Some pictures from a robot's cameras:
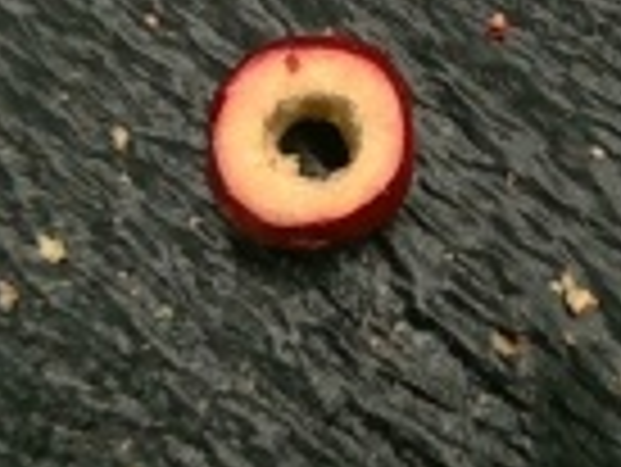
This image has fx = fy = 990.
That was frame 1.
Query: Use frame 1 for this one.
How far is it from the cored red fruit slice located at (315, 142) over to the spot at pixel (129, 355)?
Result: around 4.2 cm
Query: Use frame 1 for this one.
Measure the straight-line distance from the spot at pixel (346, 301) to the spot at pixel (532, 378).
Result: around 2.8 cm
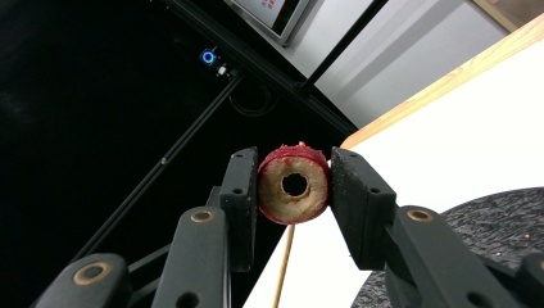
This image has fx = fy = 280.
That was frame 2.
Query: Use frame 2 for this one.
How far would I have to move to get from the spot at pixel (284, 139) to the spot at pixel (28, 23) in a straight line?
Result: around 123.8 cm
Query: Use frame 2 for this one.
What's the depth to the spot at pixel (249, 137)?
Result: around 143.5 cm
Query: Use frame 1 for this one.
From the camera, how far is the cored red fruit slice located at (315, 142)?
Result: around 13.8 cm
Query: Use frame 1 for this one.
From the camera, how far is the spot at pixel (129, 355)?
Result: around 14.5 cm
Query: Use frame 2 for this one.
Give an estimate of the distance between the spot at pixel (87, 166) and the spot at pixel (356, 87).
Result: around 138.5 cm
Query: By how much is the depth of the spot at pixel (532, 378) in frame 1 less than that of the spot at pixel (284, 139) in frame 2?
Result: 136.4 cm
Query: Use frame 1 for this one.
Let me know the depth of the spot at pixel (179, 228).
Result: around 14.9 cm
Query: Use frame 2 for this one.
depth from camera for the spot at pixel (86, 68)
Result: around 121.5 cm
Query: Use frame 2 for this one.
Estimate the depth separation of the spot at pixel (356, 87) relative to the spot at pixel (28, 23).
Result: around 42.3 cm
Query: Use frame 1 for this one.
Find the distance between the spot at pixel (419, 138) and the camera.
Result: around 14.9 cm
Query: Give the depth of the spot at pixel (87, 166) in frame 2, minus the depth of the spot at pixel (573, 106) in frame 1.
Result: 97.6 cm
